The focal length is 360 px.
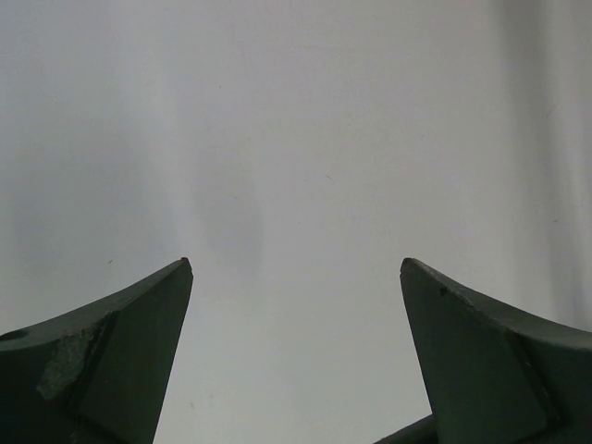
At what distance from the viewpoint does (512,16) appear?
0.435 m

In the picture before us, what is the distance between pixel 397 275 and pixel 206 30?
274 mm

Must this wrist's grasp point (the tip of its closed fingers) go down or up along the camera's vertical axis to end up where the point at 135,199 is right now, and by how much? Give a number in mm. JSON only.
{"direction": "up", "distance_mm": 36}

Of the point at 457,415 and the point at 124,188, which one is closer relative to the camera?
the point at 457,415

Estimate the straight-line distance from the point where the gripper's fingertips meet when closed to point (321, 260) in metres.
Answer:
0.173

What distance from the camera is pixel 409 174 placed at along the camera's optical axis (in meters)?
0.364

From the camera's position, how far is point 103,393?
3.29 inches

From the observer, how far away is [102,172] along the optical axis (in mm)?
250

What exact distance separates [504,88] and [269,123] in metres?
0.307

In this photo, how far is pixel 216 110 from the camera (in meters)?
0.284

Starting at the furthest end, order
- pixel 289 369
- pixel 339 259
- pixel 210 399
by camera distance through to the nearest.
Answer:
pixel 339 259 → pixel 289 369 → pixel 210 399

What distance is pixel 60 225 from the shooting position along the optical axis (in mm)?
239

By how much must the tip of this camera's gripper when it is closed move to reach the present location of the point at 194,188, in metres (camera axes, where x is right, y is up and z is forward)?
(-0.078, 0.046, 0.126)

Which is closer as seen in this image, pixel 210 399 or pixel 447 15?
pixel 210 399

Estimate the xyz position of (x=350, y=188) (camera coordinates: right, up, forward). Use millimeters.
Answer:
(47, 34, 334)

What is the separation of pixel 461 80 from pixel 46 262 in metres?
0.424

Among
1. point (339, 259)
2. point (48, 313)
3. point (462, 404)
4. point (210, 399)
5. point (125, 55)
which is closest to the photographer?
point (462, 404)

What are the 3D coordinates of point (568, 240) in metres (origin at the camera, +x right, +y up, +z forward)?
(0.359, -0.020, 0.477)

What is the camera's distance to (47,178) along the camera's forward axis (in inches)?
9.30

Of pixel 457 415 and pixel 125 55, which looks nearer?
pixel 457 415

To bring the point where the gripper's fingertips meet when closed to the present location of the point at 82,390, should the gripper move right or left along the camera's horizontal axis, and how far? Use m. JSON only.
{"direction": "left", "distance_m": 0.044}

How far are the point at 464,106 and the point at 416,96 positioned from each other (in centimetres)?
6.9

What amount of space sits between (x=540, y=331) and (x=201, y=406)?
264mm

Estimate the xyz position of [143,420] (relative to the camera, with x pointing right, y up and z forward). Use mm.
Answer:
(-45, -57, 105)

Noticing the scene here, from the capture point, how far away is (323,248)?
321 millimetres

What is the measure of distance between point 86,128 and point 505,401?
0.904 ft

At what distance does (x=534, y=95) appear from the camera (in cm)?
45.0
